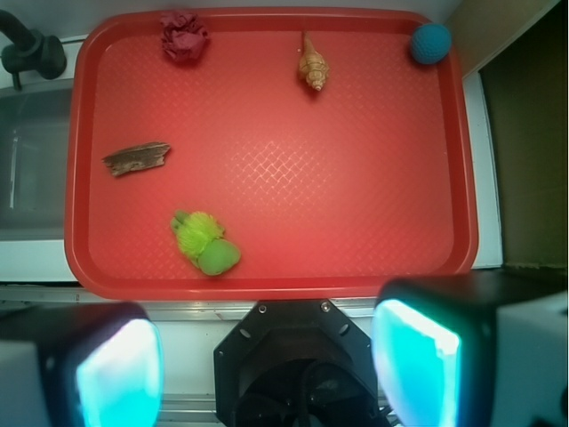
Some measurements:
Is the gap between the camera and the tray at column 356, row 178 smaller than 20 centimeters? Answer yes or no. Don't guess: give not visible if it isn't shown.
No
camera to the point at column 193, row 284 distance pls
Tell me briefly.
I'd say 29.5 centimeters.
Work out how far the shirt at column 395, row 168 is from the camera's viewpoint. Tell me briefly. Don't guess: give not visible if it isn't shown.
not visible
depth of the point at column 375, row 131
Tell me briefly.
Around 31.8 centimeters.
